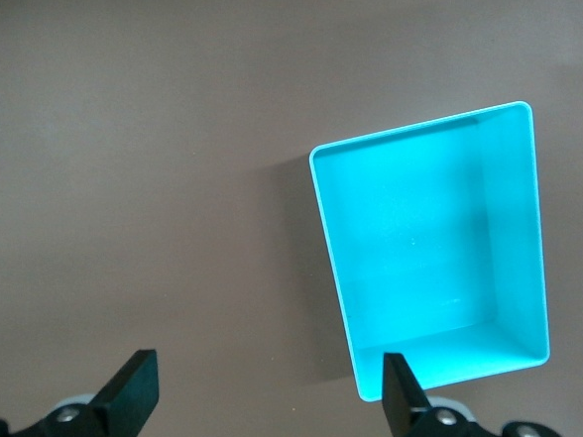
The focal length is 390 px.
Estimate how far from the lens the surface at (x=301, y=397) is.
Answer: 22.8 inches.
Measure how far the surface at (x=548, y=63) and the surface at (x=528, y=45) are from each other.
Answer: 1.4 inches.
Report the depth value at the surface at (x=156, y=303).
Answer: 21.4 inches.
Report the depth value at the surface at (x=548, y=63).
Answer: 19.0 inches.
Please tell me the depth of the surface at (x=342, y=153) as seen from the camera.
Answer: 19.8 inches.
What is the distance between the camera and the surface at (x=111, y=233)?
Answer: 20.6 inches.
